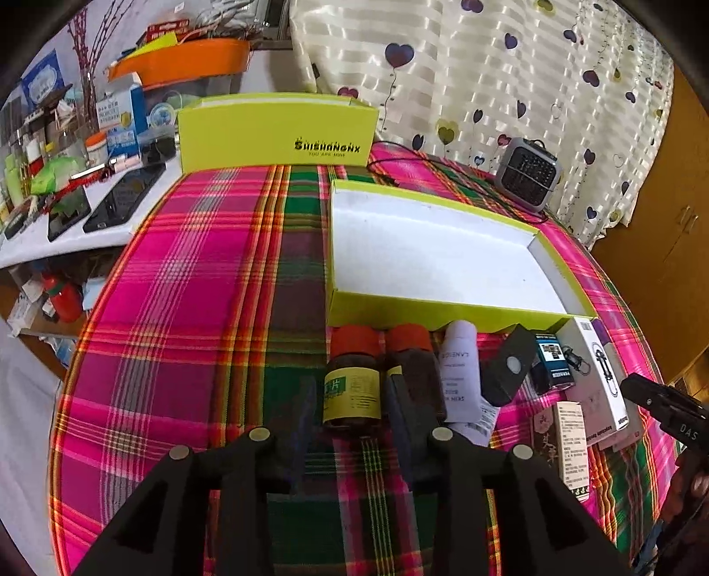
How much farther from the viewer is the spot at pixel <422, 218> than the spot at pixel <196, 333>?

About 0.124m

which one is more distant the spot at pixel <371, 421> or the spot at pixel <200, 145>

The spot at pixel <200, 145>

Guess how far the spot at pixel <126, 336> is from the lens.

About 0.142m

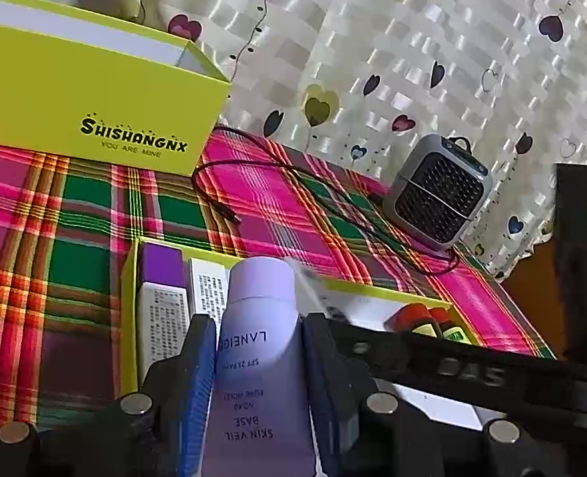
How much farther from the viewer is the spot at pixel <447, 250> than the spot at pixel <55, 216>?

About 0.343m

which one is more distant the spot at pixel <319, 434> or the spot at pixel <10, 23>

The spot at pixel <10, 23>

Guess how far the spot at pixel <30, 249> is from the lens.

About 0.203m

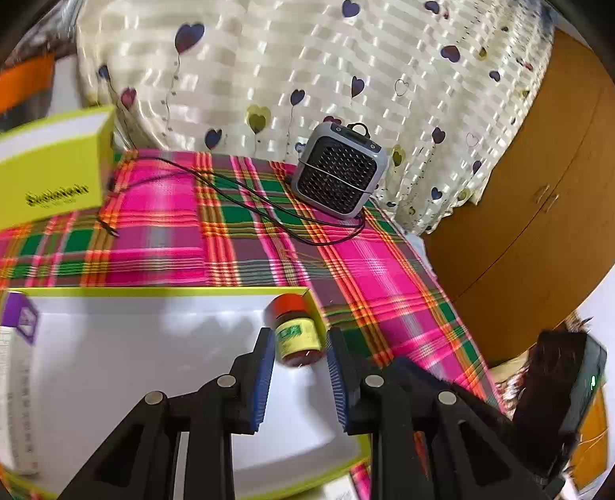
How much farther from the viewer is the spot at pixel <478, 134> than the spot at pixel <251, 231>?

About 0.352m

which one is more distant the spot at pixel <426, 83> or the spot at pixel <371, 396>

The spot at pixel <426, 83>

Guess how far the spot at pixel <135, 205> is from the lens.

About 0.241m

